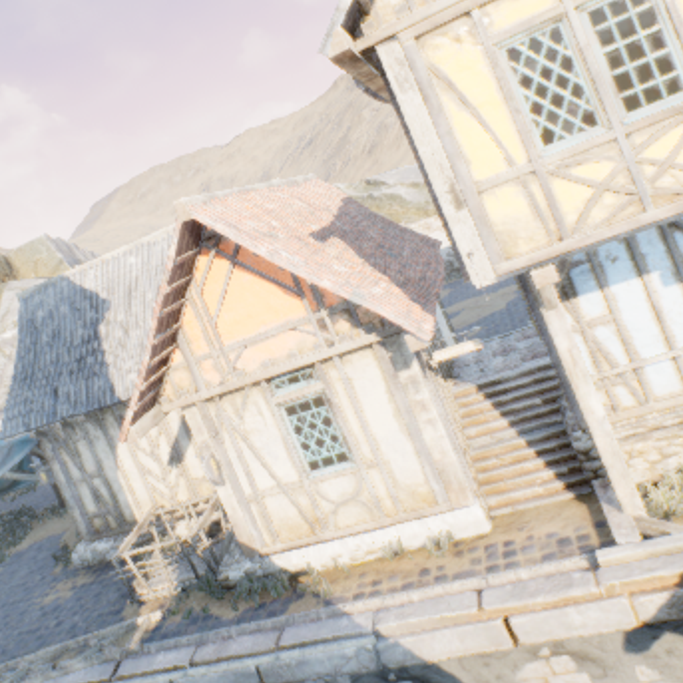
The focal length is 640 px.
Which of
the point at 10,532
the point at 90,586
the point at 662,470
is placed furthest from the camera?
the point at 10,532

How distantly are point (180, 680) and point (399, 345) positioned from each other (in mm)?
5822

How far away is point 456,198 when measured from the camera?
738 centimetres

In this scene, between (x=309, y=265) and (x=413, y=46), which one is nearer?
(x=413, y=46)

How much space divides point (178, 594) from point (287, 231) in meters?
6.77

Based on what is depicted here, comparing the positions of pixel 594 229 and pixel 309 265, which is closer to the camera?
pixel 594 229

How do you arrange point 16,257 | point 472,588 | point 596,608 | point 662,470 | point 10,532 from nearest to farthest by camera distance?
point 596,608 → point 472,588 → point 662,470 → point 10,532 → point 16,257

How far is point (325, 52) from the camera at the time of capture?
634cm

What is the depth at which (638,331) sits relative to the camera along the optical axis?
31.5ft

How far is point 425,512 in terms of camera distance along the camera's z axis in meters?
10.7

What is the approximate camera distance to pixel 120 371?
13.7 m

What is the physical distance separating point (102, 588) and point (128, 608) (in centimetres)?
152

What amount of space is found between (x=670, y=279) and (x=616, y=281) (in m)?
0.67

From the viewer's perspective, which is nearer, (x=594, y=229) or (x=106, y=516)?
(x=594, y=229)

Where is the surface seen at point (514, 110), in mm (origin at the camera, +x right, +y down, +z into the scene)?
(1877, -2575, 6952)

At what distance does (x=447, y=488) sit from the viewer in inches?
417

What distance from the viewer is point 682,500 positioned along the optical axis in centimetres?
951

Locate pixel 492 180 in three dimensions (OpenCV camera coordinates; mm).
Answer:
(1673, -1863, 7224)

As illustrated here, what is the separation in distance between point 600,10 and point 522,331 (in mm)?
8212

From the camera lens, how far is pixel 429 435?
34.0 ft

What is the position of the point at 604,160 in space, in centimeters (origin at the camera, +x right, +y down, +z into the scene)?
(279, -200, 700)

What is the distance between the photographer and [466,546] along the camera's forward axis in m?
10.4

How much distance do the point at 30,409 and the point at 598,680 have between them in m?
11.7
